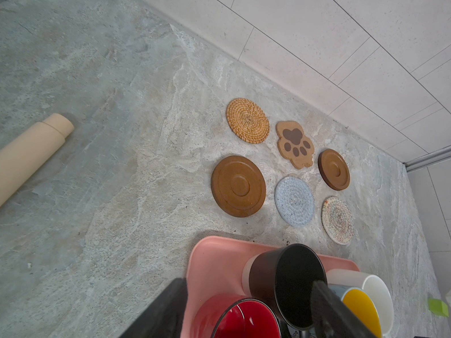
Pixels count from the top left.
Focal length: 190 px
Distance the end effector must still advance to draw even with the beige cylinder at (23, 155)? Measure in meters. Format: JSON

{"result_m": 0.142}

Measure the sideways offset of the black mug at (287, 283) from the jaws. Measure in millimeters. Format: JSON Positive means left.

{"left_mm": -61}

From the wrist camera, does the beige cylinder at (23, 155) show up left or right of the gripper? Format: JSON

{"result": "left"}

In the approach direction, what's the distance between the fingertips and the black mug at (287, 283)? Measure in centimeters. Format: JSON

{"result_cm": 13.2}

